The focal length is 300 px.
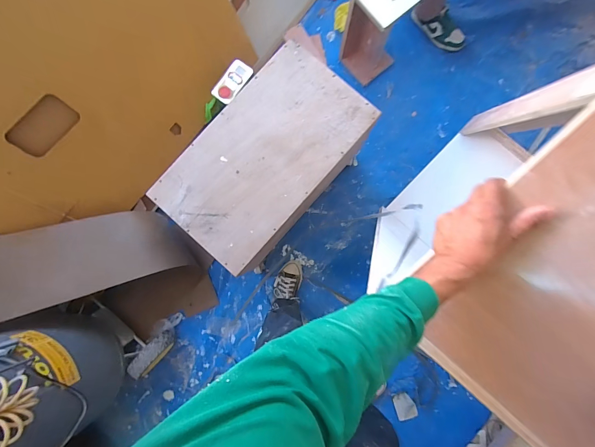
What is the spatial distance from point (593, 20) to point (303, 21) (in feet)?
4.212

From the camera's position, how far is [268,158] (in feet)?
3.045

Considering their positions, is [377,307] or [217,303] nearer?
[377,307]

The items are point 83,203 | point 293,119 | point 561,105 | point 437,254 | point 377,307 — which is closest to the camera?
point 377,307

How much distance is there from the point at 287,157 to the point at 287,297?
594 mm

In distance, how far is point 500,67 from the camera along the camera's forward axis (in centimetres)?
133.4

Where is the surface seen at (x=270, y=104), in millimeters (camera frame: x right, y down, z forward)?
(-82, -369, 931)

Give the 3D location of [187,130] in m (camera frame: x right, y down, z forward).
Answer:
(-0.421, -0.354, 1.146)

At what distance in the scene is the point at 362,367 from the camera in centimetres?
32.2

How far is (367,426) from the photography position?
0.736 metres

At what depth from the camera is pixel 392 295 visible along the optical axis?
372mm

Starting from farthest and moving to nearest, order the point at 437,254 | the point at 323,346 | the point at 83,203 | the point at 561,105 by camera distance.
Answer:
the point at 83,203 → the point at 561,105 → the point at 437,254 → the point at 323,346

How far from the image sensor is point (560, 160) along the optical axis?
15.43 inches

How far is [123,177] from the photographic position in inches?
42.34

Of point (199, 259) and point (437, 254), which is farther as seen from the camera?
point (199, 259)

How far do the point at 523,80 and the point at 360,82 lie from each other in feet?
2.364

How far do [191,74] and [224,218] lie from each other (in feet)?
1.845

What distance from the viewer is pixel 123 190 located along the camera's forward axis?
3.586 ft

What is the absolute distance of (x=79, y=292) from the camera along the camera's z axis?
40.10 inches

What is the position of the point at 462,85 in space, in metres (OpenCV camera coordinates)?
(0.735, -0.616, 1.337)

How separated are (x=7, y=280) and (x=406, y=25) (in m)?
1.746

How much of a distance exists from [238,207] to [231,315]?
59.2cm

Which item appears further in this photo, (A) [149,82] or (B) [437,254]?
(A) [149,82]
